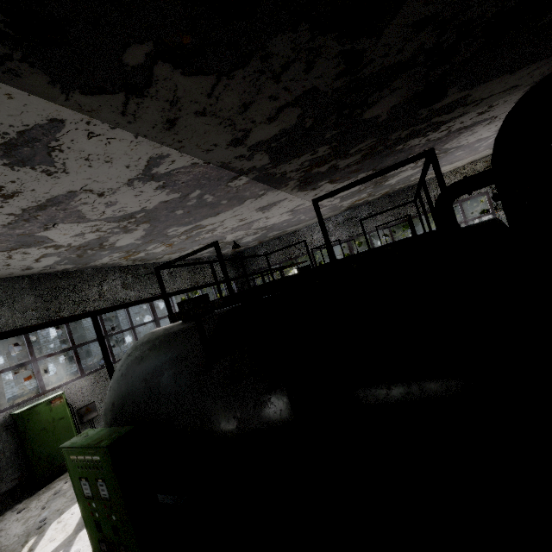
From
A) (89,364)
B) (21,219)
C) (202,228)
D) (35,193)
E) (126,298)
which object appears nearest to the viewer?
(35,193)

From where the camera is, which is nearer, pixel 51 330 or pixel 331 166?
pixel 331 166

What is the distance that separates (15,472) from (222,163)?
11184 mm

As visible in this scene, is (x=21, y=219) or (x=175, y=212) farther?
(x=175, y=212)

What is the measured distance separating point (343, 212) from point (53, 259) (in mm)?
15680

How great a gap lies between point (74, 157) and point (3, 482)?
10144 millimetres

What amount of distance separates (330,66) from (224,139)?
2.21 m

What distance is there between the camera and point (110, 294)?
12680 millimetres

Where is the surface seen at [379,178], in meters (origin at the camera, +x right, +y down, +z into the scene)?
(4.67, -4.40, 12.40)

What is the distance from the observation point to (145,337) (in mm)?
6215

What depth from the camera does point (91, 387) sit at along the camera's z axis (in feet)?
35.9

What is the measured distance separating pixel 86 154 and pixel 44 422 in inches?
367

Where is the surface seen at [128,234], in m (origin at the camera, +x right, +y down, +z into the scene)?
(-4.89, -1.39, 9.17)

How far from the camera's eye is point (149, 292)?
47.7 feet

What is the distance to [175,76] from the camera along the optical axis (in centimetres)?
355

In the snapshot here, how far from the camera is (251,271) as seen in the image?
22109 mm

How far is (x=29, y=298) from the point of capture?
10.0 meters

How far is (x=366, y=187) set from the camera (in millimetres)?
13492

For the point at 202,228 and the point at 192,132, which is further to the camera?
the point at 202,228

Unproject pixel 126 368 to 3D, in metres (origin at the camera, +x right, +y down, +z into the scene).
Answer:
(-2.98, 1.85, 5.50)

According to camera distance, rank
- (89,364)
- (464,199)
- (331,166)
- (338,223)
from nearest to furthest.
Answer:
1. (331,166)
2. (464,199)
3. (338,223)
4. (89,364)

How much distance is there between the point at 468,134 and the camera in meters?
10.1

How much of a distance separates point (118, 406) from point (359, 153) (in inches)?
349
